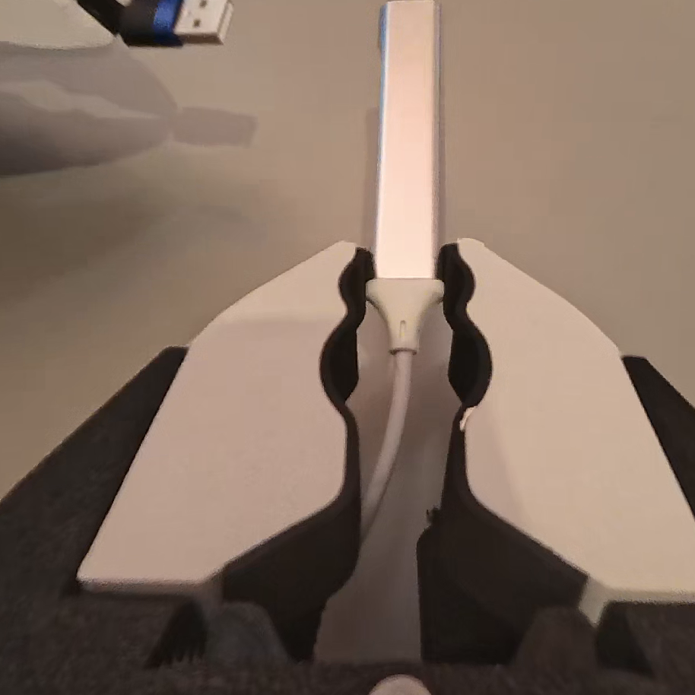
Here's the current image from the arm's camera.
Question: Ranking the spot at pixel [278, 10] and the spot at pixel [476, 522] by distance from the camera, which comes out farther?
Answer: the spot at pixel [278, 10]

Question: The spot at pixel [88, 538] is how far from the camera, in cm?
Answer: 7.1 centimeters

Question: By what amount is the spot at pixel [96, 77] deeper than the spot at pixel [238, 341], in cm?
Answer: 13.6 centimeters

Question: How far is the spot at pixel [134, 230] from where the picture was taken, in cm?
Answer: 21.3 centimeters

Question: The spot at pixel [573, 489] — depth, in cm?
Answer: 7.3 centimeters

